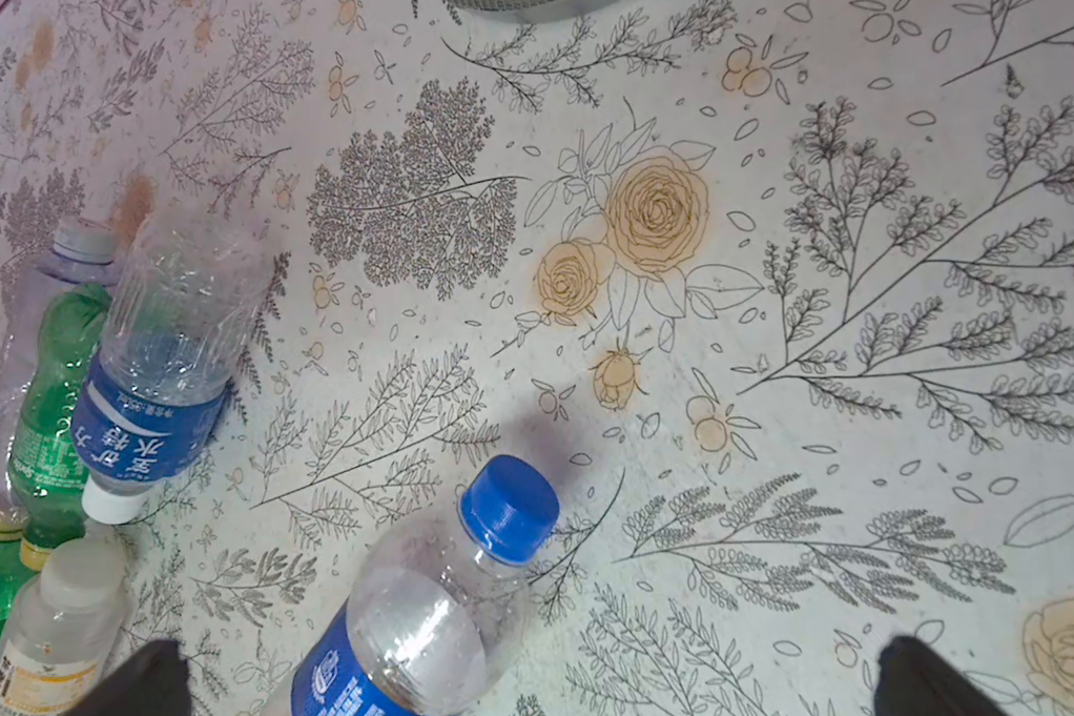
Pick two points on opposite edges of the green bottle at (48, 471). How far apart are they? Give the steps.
True size: about 16.1 cm
Edge pixels: (38, 570), (69, 291)
Apparent size = sqrt((69 - 38)^2 + (570 - 291)^2) = 281 px
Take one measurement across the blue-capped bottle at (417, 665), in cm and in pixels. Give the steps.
True size: about 5.3 cm
Edge pixels: (339, 611), (471, 703)
Apparent size = sqrt((471 - 339)^2 + (703 - 611)^2) = 161 px
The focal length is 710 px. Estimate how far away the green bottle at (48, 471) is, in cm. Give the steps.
Depth = focal length * true size / apparent size = 710 * 16.1 / 281 = 40.7 cm
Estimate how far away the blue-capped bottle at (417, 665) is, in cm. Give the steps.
Depth = focal length * true size / apparent size = 710 * 5.3 / 161 = 23.4 cm
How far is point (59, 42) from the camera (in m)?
0.55
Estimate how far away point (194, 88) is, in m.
0.43
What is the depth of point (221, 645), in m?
0.38
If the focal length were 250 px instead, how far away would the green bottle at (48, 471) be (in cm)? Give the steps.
Depth = focal length * true size / apparent size = 250 * 16.1 / 281 = 14.3 cm
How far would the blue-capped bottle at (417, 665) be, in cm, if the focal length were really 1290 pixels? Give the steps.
Depth = focal length * true size / apparent size = 1290 * 5.3 / 161 = 42.5 cm
